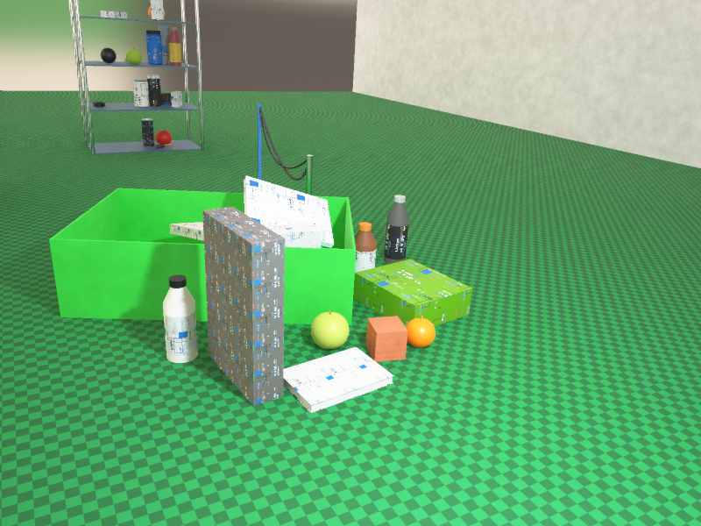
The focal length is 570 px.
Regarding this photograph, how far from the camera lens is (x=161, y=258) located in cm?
114.3

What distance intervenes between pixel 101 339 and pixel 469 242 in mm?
1087

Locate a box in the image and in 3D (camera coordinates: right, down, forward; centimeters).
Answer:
[412, 293], at (13.2, 6.5, 122.5)

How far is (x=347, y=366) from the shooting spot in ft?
3.392

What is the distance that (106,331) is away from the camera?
113.7cm

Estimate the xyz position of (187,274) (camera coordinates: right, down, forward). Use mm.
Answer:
(-330, 24, 1158)

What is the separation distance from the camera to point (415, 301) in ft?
3.901

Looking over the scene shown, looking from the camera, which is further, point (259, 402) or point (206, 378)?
point (206, 378)

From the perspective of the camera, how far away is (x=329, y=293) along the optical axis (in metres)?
1.186

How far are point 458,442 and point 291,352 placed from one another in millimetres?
369

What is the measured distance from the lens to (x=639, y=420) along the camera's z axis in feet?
3.139

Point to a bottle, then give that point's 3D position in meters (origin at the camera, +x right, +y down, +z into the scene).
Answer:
(396, 231), at (0.122, -0.082, 1.518)

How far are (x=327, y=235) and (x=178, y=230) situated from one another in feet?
1.134

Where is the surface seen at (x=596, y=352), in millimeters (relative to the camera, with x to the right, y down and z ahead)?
(497, 182, 1162)

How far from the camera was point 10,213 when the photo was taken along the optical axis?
1785 millimetres

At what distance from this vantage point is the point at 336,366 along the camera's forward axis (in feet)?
3.395

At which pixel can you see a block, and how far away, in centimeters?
(386, 338), 107.1 centimeters

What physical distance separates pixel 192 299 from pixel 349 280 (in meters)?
0.319

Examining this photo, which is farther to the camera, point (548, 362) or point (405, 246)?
point (405, 246)

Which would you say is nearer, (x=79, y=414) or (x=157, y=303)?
(x=79, y=414)
